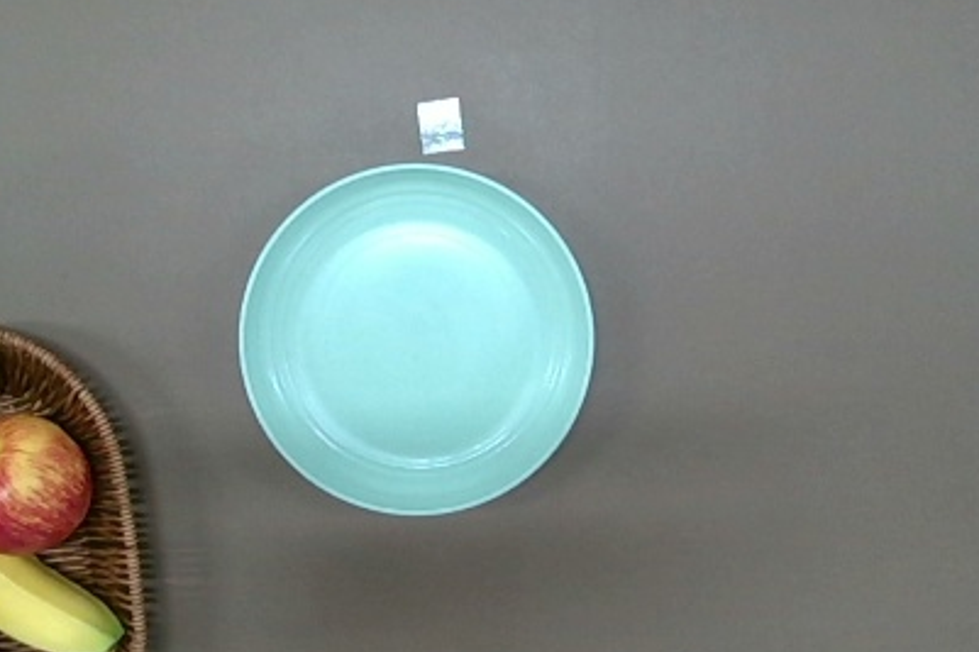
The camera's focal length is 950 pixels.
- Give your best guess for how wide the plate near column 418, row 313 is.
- approximately 19.9 cm
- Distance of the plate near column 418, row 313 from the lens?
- approximately 54.8 cm
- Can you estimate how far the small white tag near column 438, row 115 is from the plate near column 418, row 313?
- approximately 11.4 cm
